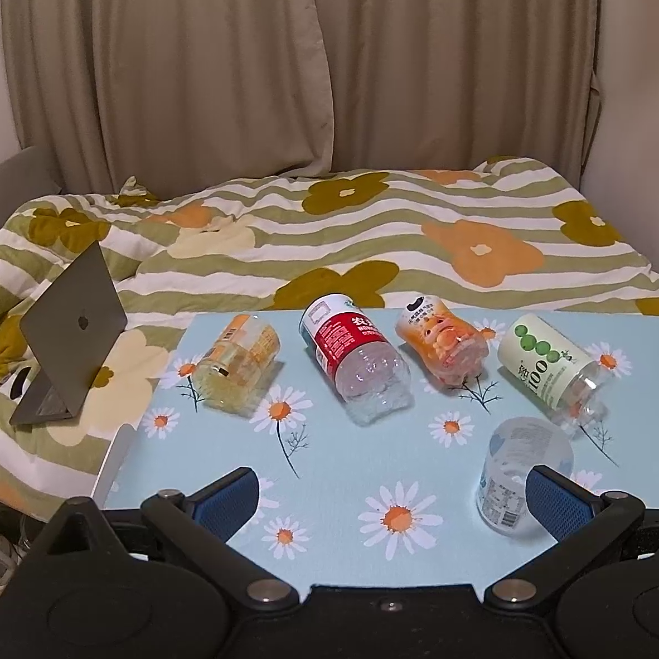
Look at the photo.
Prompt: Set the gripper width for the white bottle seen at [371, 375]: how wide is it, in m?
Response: 0.060 m

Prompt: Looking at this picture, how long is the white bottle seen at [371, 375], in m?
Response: 0.130 m

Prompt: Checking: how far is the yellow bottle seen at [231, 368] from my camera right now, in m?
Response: 0.349 m

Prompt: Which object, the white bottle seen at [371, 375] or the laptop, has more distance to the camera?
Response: the laptop

